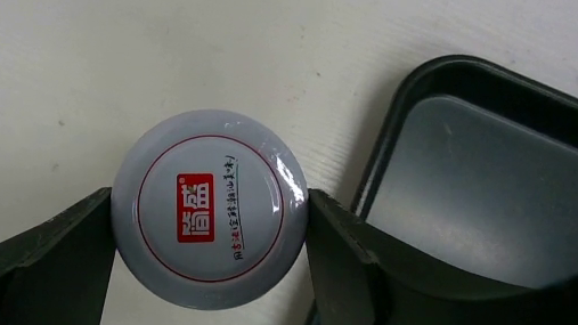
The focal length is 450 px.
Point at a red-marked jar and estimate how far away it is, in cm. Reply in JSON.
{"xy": [210, 224], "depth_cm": 13.2}
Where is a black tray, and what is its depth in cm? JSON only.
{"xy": [507, 178], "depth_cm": 24.7}
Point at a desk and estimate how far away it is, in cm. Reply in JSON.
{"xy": [40, 7], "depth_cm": 25.6}
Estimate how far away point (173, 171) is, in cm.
13.4
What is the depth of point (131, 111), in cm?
24.9
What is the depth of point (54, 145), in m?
0.245
